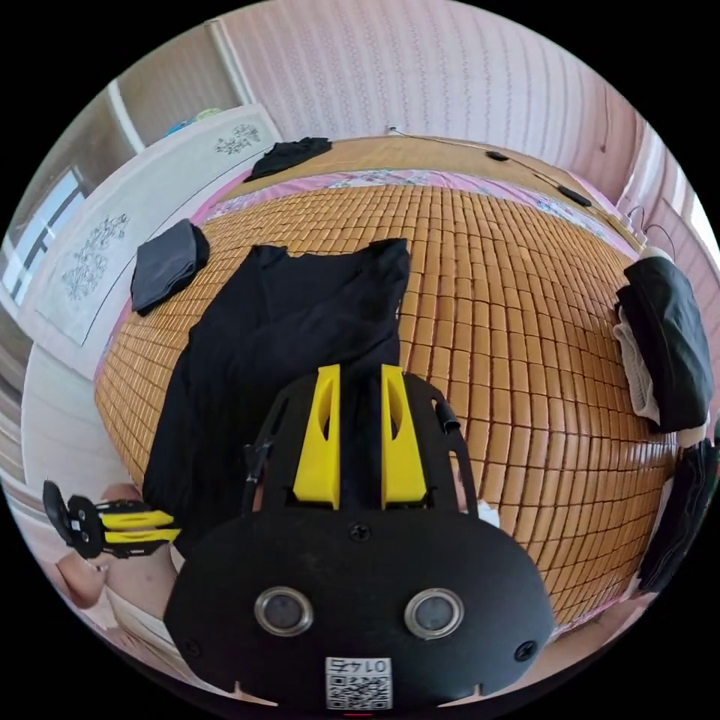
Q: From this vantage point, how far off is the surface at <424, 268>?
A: 11.8 inches
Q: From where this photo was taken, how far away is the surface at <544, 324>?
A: 8.9 inches
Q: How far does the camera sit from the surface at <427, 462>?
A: 2.6 inches
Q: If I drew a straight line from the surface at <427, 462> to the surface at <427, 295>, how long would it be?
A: 10.2 inches
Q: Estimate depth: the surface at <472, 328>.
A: 9.8 inches
